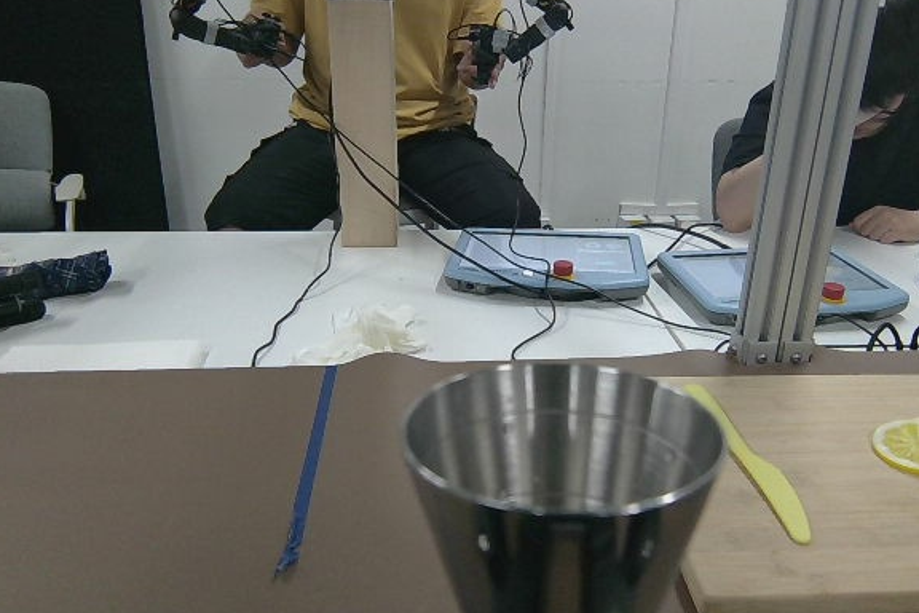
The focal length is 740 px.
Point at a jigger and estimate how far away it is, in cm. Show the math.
Location: (535, 549)
Opposite edges: (423, 508), (701, 508)
Apparent size = 701 - 423 = 278 px
Real size ≈ 8.0 cm
Distance = focal length * real size / apparent size = 740 * 8.0 / 278 = 21.3 cm
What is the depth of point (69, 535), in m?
0.453
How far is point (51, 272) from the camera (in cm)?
100.2
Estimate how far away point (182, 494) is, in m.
0.492
